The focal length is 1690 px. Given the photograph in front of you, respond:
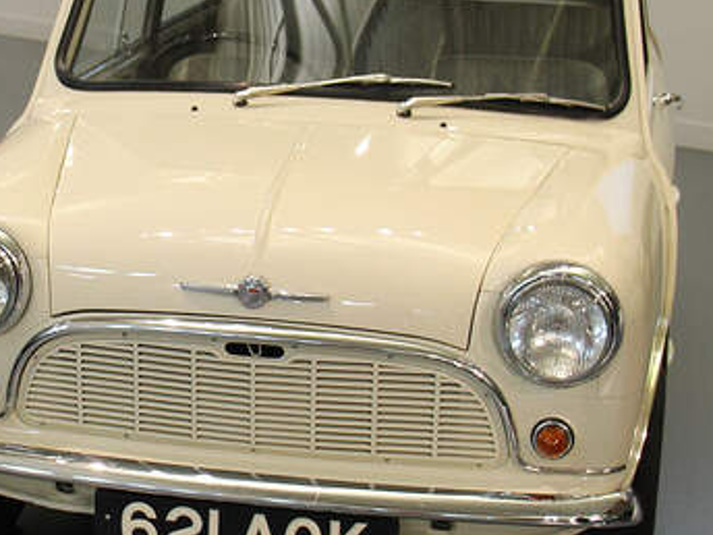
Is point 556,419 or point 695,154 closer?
point 556,419

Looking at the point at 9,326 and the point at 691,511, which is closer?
the point at 9,326

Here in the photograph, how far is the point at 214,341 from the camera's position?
309 centimetres

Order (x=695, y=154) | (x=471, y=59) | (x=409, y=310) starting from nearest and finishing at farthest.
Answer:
1. (x=409, y=310)
2. (x=471, y=59)
3. (x=695, y=154)

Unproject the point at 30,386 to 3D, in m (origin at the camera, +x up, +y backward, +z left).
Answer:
(-0.23, -3.18, 0.62)

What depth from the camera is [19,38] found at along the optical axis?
10856mm

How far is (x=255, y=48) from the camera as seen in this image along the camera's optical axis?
3.99 meters

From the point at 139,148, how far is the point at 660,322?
44.7 inches

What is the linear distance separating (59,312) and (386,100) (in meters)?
1.04

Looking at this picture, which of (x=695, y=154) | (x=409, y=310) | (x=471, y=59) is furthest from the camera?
(x=695, y=154)

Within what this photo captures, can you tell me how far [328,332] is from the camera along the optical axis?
120 inches

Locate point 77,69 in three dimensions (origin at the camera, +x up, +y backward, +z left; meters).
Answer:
(0.47, -3.99, 0.66)

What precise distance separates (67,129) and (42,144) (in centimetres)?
10

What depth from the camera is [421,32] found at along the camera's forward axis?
3969 mm

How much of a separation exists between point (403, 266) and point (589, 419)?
44cm

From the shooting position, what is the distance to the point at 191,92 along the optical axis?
387cm

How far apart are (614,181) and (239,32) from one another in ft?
3.38

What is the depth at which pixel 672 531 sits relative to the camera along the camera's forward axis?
13.1 ft

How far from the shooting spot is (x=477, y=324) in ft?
10.0

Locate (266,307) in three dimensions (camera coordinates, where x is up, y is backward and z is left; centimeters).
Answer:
(-7, -307, 16)

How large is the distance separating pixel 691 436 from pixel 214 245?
1919mm

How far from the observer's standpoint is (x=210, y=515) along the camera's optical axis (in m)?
3.11
